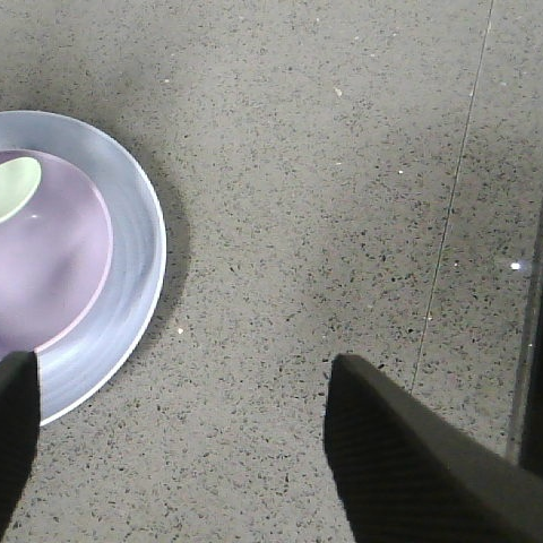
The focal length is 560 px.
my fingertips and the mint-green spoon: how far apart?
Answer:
210 millimetres
